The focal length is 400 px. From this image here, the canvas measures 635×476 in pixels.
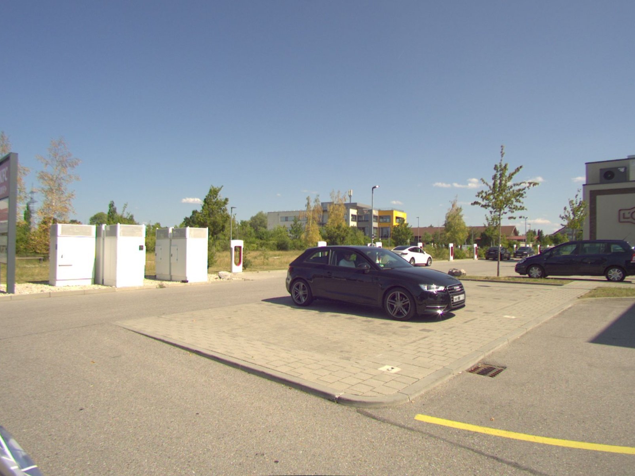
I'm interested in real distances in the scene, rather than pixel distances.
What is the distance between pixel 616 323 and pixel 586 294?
404 centimetres

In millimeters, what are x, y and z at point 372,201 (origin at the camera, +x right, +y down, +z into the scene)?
(4325, -2801, 31216)

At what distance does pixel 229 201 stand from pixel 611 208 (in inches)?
1300

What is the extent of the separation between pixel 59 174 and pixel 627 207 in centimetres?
4627

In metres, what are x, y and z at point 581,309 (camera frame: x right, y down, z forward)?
(5.97, 1.57, 9.08)

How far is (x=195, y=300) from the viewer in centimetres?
1054

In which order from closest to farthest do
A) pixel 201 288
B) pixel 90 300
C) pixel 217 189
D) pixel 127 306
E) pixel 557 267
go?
1. pixel 127 306
2. pixel 90 300
3. pixel 201 288
4. pixel 557 267
5. pixel 217 189

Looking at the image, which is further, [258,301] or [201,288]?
[201,288]

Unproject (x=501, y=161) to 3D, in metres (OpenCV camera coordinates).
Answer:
(7.74, -3.13, 16.77)

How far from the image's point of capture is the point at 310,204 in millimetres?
59583

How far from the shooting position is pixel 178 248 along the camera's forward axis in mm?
16650

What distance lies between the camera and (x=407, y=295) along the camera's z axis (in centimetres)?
759

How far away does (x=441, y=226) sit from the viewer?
68.7m

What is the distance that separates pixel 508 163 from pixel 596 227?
2599 centimetres

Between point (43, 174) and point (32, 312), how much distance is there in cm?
2580

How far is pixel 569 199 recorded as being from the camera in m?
27.4

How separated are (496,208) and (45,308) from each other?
642 inches

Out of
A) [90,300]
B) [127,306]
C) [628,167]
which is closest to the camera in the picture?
[127,306]

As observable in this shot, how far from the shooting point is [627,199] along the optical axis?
114 ft

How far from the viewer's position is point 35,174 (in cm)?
2930

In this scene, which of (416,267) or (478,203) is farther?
(478,203)

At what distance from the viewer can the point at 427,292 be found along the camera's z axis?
7382mm

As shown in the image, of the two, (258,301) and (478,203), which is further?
(478,203)
